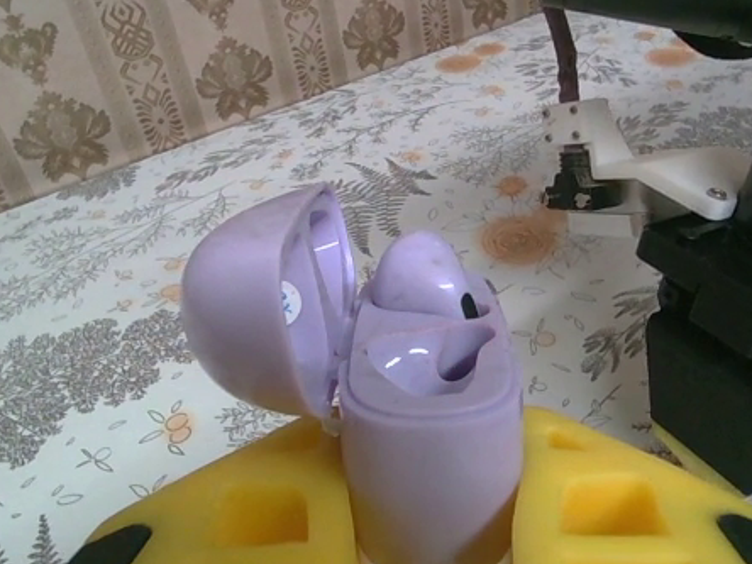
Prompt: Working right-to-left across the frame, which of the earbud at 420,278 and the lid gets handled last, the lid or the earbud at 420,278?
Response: the lid

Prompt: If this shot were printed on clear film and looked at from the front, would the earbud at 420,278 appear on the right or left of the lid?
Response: right

